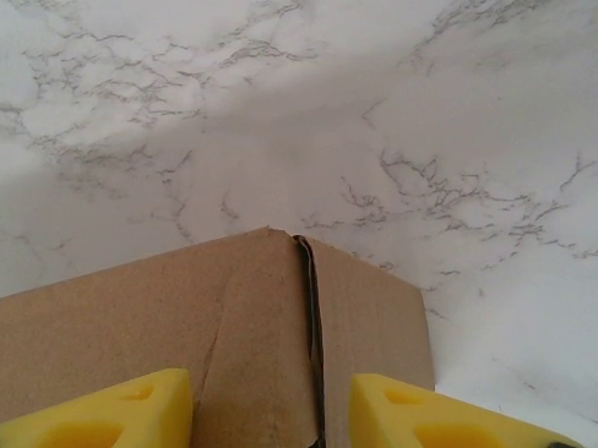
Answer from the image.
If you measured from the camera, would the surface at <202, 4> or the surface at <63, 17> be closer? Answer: Measured from the camera, the closer of the surface at <202, 4> and the surface at <63, 17> is the surface at <202, 4>.
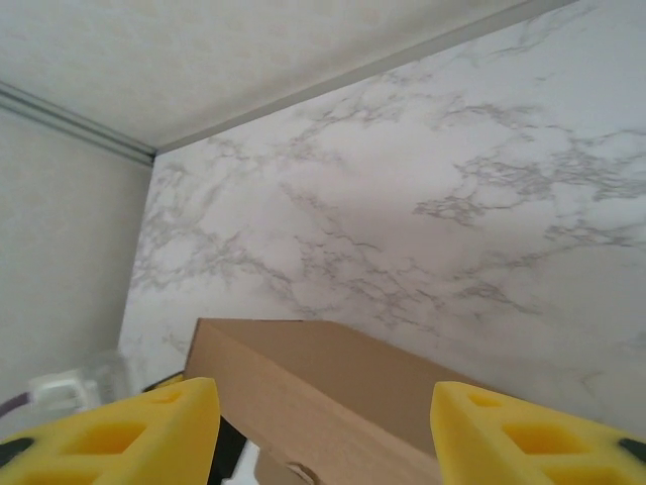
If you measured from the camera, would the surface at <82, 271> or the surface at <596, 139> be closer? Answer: Measured from the camera, the closer of the surface at <82, 271> and the surface at <596, 139> is the surface at <596, 139>.
